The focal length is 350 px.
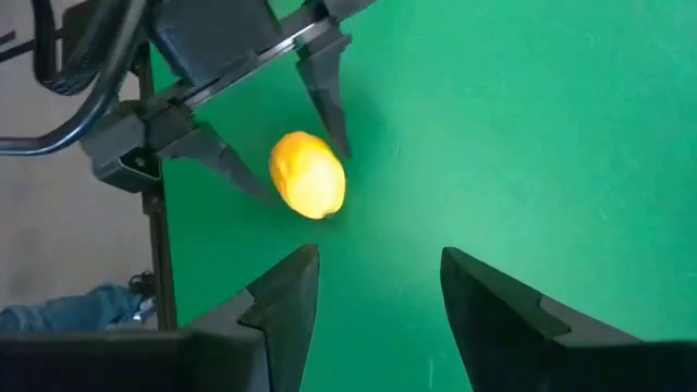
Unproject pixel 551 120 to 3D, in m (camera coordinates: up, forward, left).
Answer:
(0.057, 0.257, -0.150)

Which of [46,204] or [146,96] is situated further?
[46,204]

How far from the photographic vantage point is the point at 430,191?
25.9 cm

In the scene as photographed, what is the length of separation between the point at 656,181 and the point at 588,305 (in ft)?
0.314

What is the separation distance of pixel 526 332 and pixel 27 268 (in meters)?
1.809

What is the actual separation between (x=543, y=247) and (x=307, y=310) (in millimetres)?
202

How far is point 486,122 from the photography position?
0.876 ft

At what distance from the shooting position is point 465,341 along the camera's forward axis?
88mm

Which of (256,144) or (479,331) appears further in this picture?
(256,144)

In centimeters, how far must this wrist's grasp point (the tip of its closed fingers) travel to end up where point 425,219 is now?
15.1

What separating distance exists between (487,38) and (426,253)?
0.185 m

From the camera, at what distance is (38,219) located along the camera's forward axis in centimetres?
140.2

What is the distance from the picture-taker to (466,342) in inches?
3.44

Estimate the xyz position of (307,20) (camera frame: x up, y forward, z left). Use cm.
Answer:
(10.3, 20.5, 2.3)

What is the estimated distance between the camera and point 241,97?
321mm

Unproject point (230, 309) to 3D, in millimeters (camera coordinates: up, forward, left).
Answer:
(-21, 65, 22)

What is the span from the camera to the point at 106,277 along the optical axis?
4.111 ft

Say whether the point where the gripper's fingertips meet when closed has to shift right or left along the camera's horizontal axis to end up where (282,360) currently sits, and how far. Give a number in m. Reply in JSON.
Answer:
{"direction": "left", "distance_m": 0.023}

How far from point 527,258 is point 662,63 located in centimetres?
17.7

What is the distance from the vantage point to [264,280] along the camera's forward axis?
0.079m

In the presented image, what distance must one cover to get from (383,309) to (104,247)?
1405 mm

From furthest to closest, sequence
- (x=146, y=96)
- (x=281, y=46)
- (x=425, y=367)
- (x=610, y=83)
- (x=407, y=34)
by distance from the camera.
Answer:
(x=146, y=96), (x=407, y=34), (x=610, y=83), (x=425, y=367), (x=281, y=46)

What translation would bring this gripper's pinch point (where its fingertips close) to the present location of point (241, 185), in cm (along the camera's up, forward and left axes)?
(2.6, 11.4, 7.8)

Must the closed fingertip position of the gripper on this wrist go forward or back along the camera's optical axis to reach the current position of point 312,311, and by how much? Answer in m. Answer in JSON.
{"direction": "back", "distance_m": 0.018}

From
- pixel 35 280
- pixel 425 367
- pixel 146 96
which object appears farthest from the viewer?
pixel 35 280

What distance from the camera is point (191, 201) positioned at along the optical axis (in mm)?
297

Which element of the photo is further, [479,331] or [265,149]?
[265,149]
